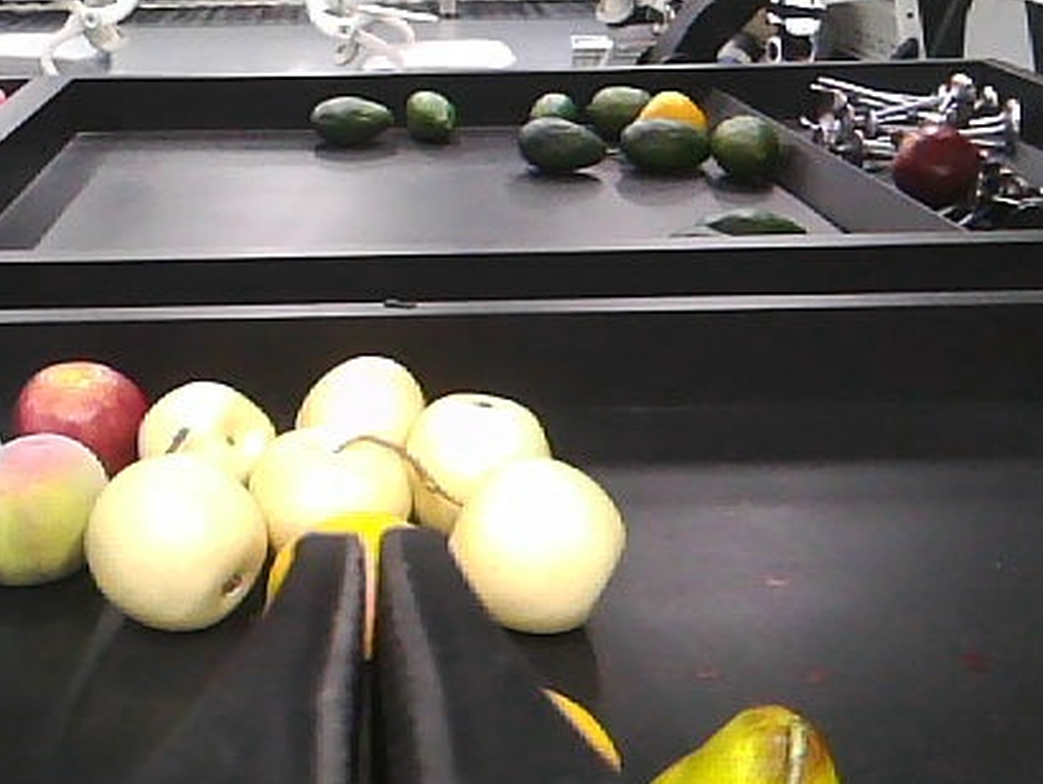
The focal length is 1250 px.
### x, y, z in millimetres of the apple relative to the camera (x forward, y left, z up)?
(581, 86, -105)

